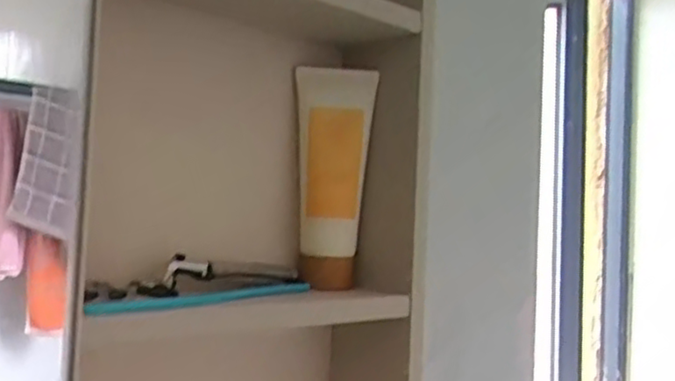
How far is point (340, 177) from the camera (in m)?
0.494
